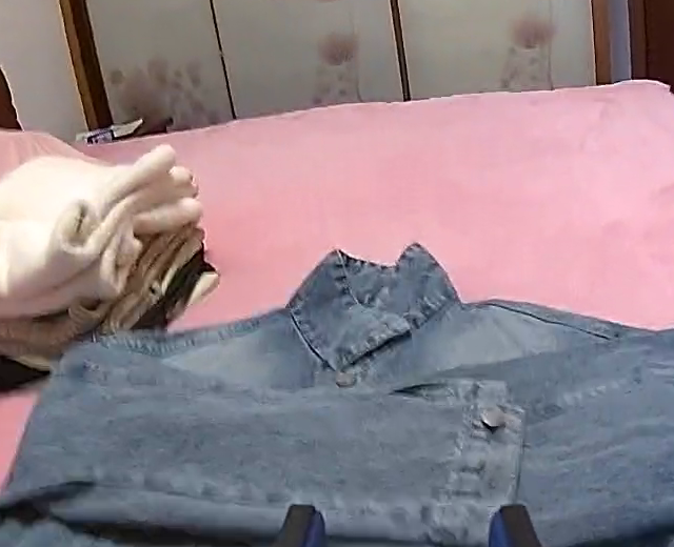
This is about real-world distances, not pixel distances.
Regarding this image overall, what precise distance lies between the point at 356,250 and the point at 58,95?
7.209 ft

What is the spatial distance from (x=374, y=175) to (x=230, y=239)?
0.291 m

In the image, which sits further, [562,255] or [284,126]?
[284,126]

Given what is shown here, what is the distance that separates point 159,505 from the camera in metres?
0.418

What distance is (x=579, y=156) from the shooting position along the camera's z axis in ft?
3.257

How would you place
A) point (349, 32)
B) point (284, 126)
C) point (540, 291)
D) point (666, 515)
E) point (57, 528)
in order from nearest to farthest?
1. point (666, 515)
2. point (57, 528)
3. point (540, 291)
4. point (284, 126)
5. point (349, 32)

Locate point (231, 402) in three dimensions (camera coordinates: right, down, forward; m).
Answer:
(-0.088, 0.105, 0.519)

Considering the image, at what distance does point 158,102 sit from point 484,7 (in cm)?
139.0

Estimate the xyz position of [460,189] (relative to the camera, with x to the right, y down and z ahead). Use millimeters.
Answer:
(181, -126, 941)

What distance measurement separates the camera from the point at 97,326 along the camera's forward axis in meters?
0.646

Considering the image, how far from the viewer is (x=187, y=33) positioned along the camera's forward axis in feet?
8.102

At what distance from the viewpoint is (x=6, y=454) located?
0.545 m

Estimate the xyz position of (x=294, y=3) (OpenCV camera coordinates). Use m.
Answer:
(-0.180, -1.035, 2.313)

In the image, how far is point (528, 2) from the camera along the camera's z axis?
82.49 inches

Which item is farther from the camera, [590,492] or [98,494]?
[98,494]

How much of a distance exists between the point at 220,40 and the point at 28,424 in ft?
7.210

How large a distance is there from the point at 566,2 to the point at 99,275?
2017 mm

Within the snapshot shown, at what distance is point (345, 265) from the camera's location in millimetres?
682

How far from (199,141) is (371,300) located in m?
1.204

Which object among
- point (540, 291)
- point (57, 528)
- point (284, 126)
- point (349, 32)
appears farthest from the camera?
point (349, 32)

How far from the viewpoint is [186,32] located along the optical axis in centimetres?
246.6

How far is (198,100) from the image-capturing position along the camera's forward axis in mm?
2592

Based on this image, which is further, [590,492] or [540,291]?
[540,291]
